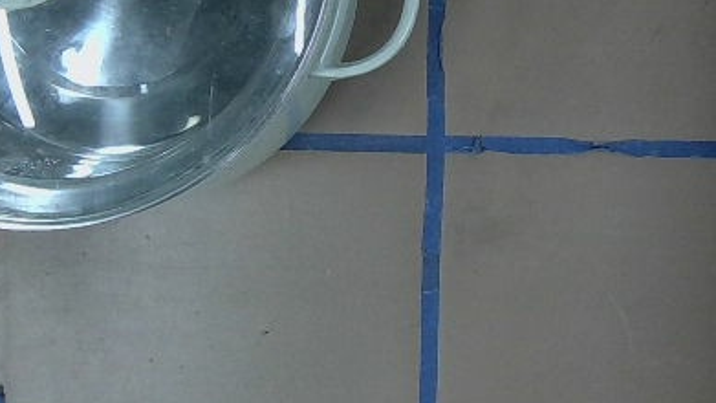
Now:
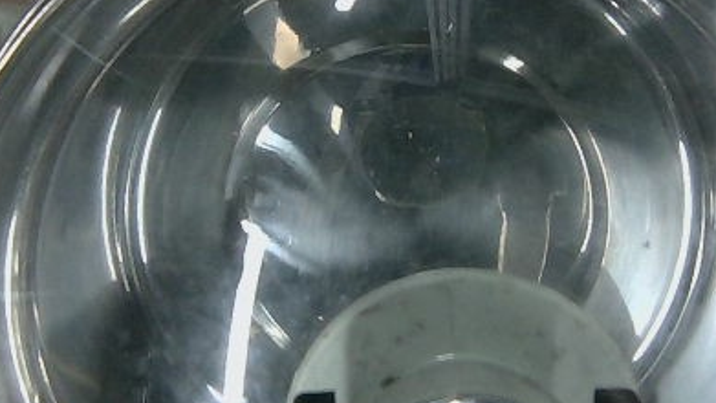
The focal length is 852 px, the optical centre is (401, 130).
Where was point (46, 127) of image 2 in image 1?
out of view
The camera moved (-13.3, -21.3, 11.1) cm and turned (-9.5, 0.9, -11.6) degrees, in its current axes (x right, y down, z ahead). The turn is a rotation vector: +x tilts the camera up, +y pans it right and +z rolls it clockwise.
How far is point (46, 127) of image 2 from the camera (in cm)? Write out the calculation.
Same point in image 1: out of view, so can't triangulate
Estimated depth ≈ 19.9 cm
